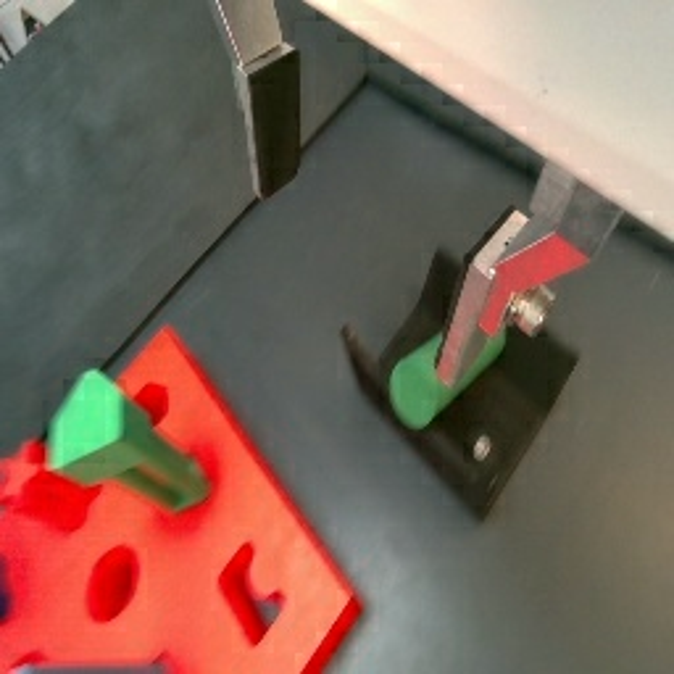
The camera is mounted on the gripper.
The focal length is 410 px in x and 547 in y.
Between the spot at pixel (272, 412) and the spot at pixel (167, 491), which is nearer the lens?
The spot at pixel (167, 491)
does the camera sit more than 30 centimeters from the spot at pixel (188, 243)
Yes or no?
Yes
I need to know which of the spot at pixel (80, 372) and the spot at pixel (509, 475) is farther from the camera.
The spot at pixel (80, 372)
